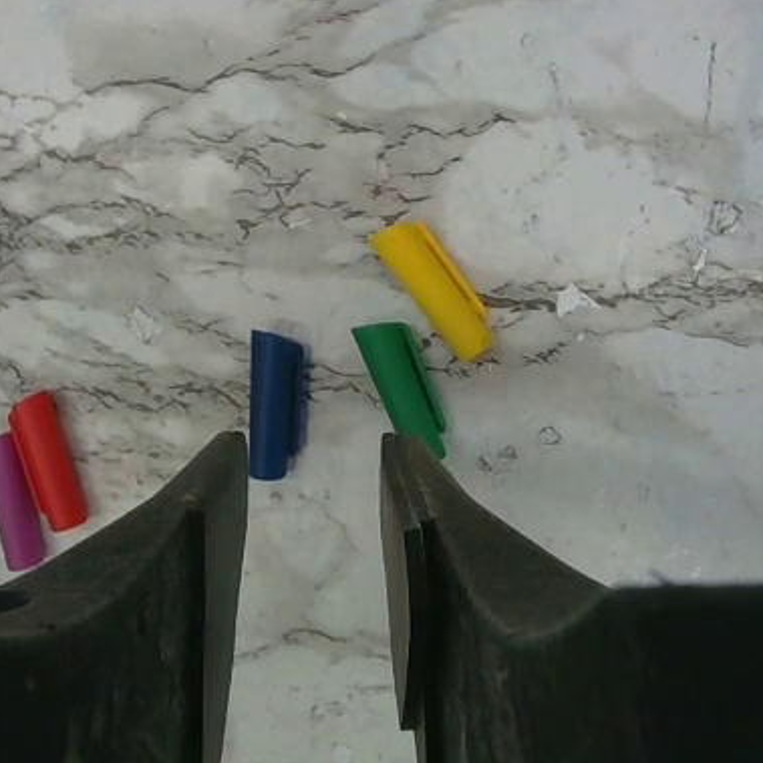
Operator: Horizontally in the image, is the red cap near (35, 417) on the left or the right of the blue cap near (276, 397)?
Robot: left
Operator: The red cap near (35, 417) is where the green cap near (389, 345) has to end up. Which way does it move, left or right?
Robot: left
